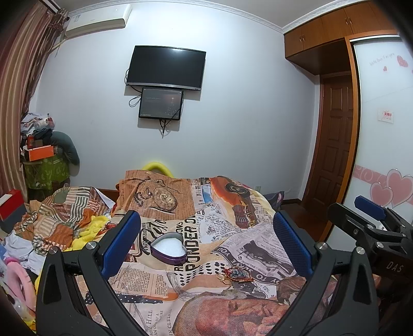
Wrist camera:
[request] distance camera the box at (169, 248)
I need it in metres. Digits only.
[reply] 0.38
[request] Camera-to-jewelry at (236, 275) range, in metres? Digits only.
[reply] 0.29
[request] What's the z-distance of the point at (328, 170) from the camera, in metres? Digits only.
[reply] 1.63
[request] Estimate the camera's range to the point at (316, 74). I need it in metres. Digits only.
[reply] 1.69
[request] Depth check: which is nearer the camera, the point at (262, 86) or the point at (271, 183)?
[reply] point at (262, 86)
